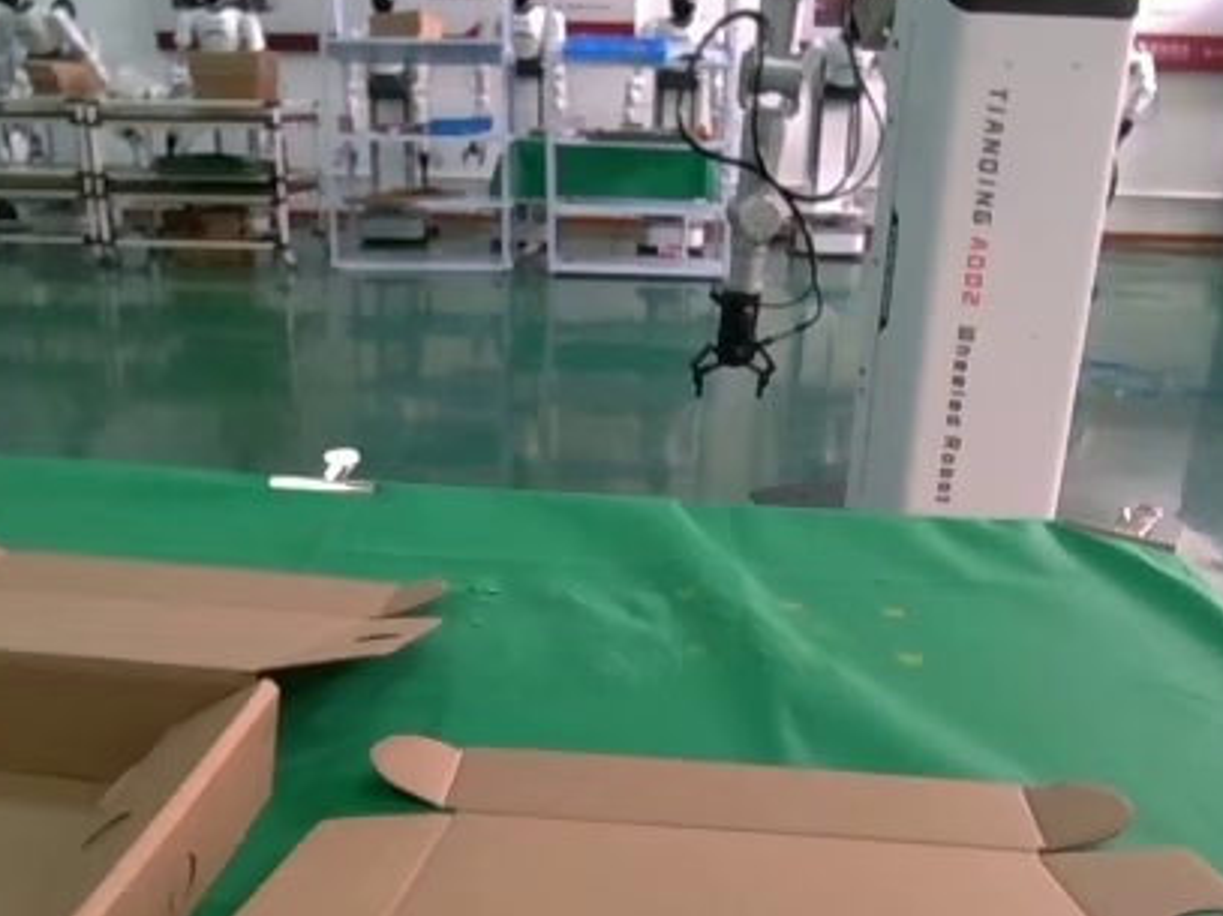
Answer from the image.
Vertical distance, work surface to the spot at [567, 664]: 0in.
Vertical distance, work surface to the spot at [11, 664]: 2in.
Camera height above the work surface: 10in.
